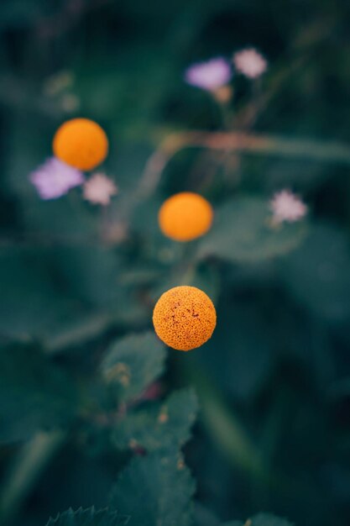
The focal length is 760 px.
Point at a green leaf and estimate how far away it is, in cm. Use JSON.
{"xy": [248, 233], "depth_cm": 22.7}
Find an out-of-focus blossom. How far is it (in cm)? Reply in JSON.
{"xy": [55, 178], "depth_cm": 23.5}
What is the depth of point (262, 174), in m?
0.284
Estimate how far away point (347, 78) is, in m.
0.296
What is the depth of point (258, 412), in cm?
26.3
